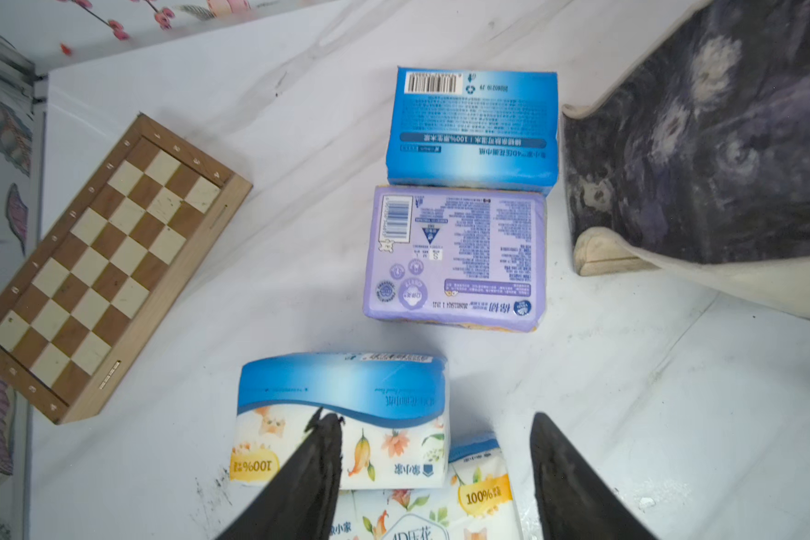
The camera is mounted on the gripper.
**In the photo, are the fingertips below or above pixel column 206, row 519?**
Above

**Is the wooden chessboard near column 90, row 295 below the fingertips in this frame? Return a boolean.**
False

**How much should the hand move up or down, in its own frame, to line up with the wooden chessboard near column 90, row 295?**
62 mm down

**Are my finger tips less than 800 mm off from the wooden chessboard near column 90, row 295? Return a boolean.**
True

